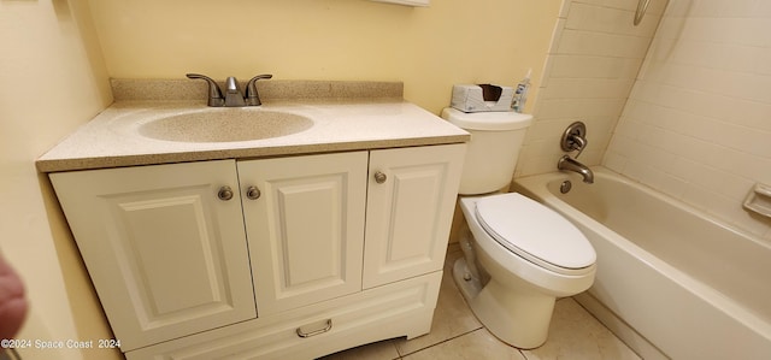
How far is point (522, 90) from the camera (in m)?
1.356
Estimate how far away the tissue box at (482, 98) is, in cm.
128.2
